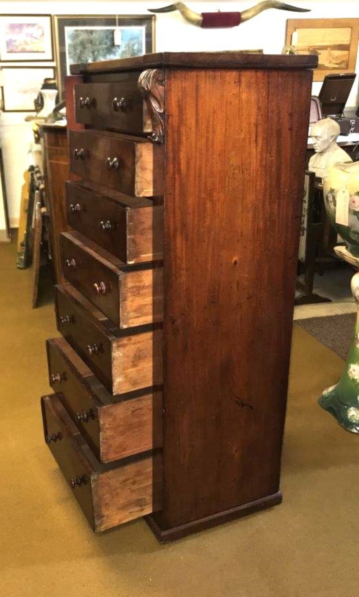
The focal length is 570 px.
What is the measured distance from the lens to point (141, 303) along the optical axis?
1.39 metres

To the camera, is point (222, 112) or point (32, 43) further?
point (32, 43)

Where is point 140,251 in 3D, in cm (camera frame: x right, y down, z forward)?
(-9, -11, 134)

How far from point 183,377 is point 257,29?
4.48m

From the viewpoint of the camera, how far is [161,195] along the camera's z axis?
1.27 meters

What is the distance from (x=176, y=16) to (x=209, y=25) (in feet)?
0.95

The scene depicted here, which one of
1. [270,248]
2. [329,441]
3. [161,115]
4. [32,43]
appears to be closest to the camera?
[161,115]

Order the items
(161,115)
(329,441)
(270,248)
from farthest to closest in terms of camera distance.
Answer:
1. (329,441)
2. (270,248)
3. (161,115)

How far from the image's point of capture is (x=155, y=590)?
1.48m

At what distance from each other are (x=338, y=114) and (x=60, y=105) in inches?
94.2

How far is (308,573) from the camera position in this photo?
1.54 metres

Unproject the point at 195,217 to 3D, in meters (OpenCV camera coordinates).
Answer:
(0.04, -0.19, 1.32)

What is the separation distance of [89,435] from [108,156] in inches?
29.7

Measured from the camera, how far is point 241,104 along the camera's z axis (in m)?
1.29

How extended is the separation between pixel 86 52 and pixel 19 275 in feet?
6.89

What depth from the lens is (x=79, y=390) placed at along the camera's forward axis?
5.28ft

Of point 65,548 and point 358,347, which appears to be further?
point 358,347

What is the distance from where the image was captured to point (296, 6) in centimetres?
498

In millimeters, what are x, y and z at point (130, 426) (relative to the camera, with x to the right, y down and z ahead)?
(-129, 337, 1493)

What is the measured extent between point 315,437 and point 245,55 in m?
1.46

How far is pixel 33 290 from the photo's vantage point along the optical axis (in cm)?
344

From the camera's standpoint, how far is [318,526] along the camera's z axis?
1.70 m
